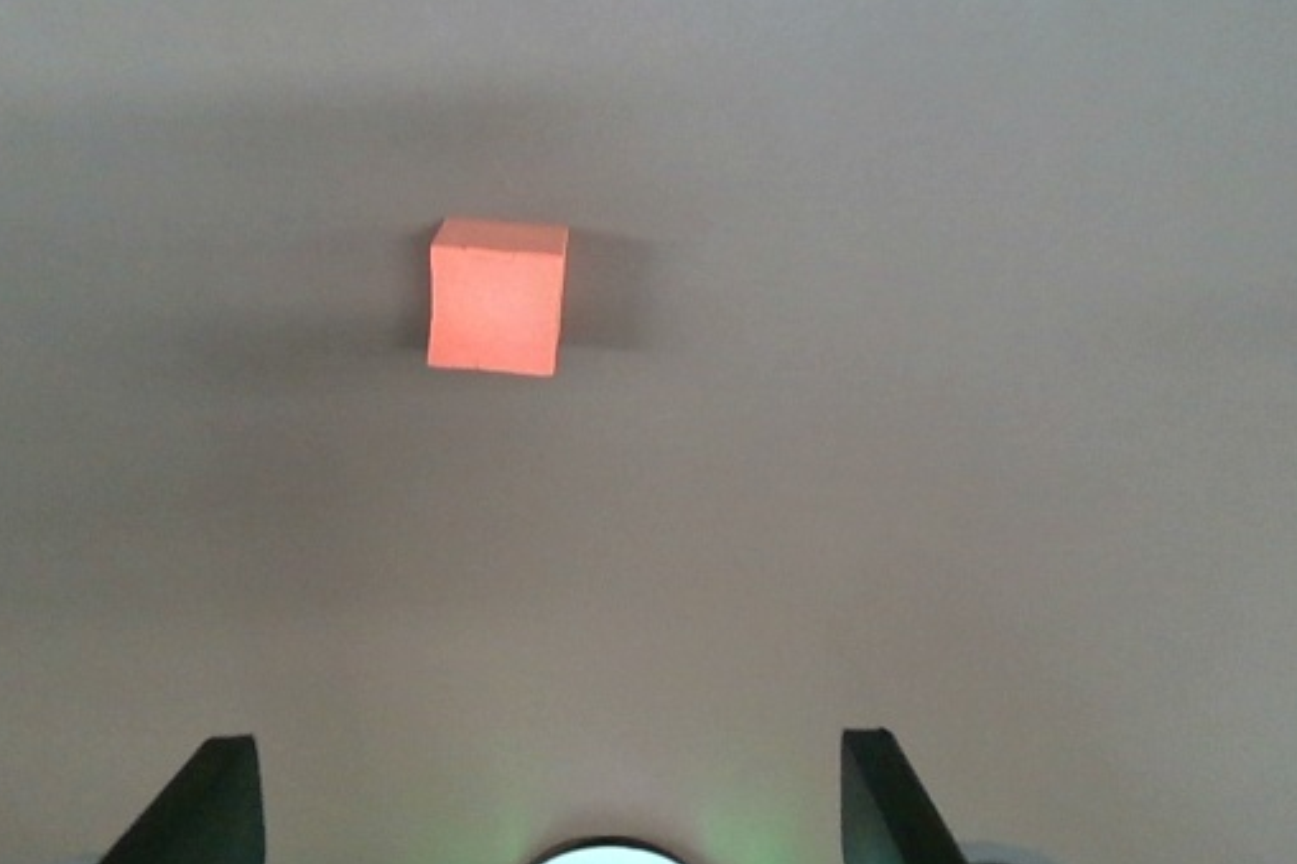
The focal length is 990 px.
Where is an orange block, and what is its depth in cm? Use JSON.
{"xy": [495, 271], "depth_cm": 44.7}
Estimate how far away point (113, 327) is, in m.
0.529
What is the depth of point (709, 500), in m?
0.565
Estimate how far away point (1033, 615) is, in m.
0.593
